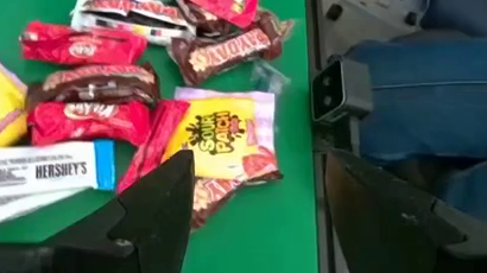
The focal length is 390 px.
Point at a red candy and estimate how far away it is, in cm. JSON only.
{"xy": [61, 45], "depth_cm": 28.5}
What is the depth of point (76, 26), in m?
0.299
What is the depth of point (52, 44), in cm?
28.5
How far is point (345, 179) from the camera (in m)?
0.089
